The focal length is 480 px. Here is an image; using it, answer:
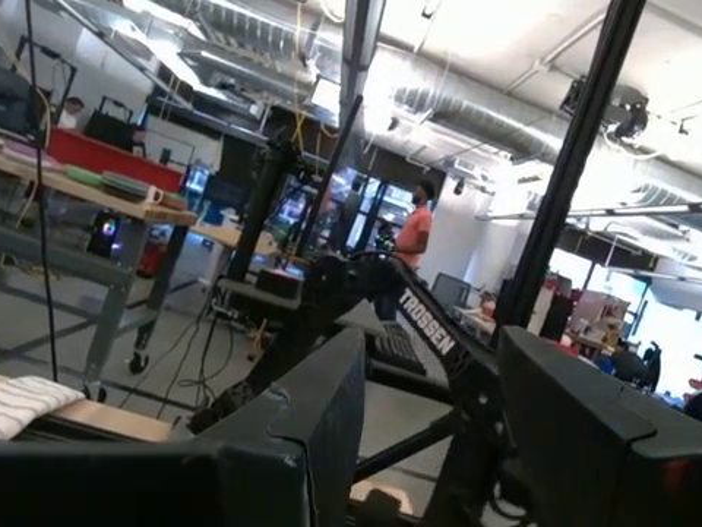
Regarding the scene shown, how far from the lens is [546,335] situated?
324.3 cm

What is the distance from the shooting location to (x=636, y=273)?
505.3cm

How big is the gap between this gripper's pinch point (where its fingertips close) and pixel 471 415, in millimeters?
418

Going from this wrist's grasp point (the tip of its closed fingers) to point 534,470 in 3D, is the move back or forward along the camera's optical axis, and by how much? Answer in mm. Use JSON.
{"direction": "back", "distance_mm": 21}

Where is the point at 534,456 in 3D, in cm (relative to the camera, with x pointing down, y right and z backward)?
(3.6, 3.5, -8.6)

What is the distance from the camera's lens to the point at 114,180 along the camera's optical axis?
218.0 centimetres

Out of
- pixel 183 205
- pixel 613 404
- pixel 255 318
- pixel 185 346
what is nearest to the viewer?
pixel 613 404

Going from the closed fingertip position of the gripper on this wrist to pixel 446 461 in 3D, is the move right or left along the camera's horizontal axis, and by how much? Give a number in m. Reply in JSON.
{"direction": "right", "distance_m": 0.083}

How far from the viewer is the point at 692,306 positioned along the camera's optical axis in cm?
498.0

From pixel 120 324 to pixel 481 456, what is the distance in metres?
2.274

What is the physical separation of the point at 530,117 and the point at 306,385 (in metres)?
4.725

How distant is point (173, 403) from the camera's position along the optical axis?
2.546 meters

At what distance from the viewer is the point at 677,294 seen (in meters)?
5.034

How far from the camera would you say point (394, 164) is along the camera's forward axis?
5471 millimetres

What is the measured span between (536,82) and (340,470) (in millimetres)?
4509

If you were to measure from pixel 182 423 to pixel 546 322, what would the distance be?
2923 mm

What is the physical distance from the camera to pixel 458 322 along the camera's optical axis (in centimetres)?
55.3

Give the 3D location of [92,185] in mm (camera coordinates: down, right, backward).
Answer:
(-342, -1122, -2178)

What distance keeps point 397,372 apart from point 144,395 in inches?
69.55

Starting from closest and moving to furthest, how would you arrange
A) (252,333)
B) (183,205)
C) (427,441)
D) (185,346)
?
(427,441), (183,205), (185,346), (252,333)

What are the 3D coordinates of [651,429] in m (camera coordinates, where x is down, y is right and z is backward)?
(0.022, 0.039, -0.057)

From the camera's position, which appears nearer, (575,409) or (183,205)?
(575,409)

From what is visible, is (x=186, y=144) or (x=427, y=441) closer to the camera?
(x=427, y=441)

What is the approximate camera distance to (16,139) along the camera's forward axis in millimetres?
2475

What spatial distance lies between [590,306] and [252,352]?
3.291 m

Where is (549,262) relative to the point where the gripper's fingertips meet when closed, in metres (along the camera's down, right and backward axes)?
(-0.021, 0.278, -0.581)

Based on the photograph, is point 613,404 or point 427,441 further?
point 427,441
